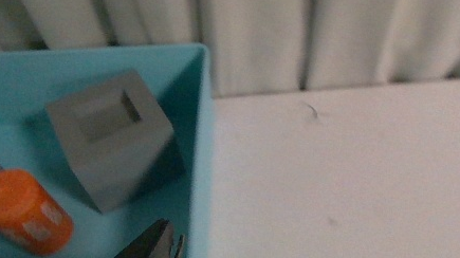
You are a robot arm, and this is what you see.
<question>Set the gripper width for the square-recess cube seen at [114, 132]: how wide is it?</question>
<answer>3.4 inches</answer>
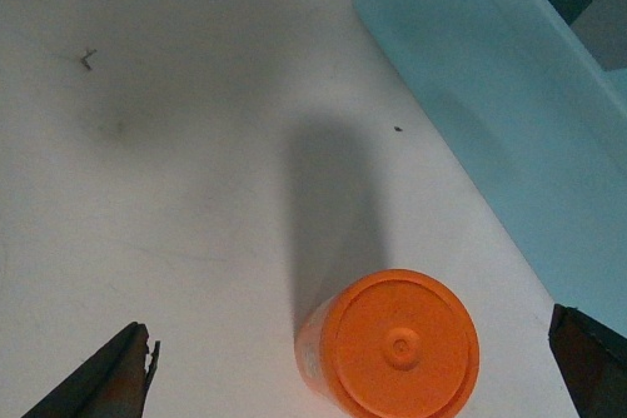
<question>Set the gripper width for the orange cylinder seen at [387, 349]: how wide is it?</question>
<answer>1.8 inches</answer>
